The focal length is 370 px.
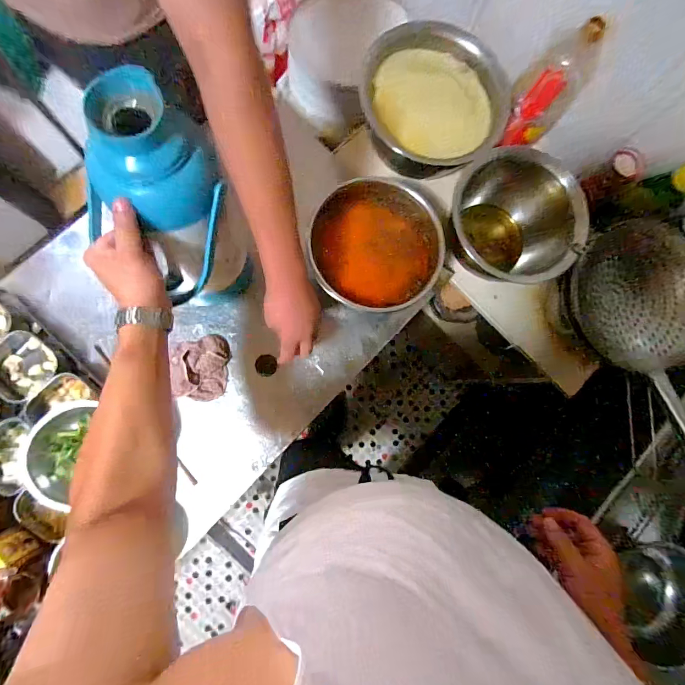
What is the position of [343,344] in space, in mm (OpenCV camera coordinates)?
(2, 4, 769)

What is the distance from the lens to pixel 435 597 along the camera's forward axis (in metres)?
0.258

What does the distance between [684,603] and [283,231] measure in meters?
1.081

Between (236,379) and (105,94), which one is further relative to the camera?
(236,379)

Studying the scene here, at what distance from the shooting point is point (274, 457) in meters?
0.730

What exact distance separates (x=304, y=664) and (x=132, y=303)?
404 millimetres

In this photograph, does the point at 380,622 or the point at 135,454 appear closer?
the point at 380,622

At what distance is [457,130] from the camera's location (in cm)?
81.4

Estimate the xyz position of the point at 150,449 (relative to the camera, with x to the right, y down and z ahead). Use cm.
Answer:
(-21.7, 12.1, 42.4)

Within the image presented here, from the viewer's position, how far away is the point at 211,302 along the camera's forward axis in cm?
72.8

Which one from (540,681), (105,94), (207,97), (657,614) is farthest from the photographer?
(657,614)

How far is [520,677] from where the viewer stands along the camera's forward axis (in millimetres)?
221

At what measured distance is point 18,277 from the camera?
714 mm

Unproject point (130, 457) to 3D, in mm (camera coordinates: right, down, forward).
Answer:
(-229, 124, 404)

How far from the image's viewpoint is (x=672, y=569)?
78.5cm

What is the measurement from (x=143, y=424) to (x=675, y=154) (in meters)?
1.004

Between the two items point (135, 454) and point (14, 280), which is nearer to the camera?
point (135, 454)

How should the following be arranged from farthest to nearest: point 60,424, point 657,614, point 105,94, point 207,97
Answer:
point 657,614, point 60,424, point 207,97, point 105,94

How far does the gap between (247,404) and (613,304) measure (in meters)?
0.752

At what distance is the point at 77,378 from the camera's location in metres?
0.665

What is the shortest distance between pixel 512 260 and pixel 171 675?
0.907 metres

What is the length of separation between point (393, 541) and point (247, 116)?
0.480 metres

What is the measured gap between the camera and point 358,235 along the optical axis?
28.23 inches
